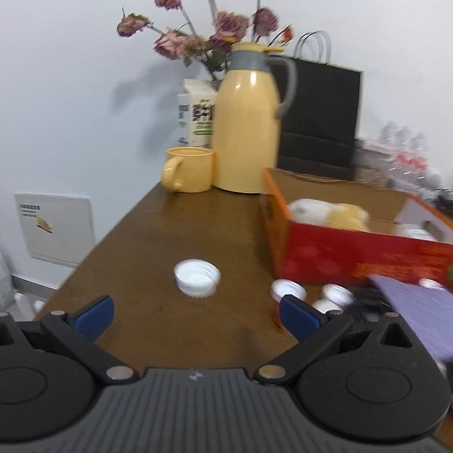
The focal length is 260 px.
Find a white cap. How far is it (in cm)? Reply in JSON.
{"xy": [197, 279], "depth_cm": 23.9}
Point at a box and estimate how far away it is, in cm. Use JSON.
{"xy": [195, 102], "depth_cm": 51.7}
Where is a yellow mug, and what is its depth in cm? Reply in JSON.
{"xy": [187, 169], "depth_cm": 47.7}
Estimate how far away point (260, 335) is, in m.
0.200
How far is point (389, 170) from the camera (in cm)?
59.6
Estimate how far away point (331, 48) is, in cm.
52.3
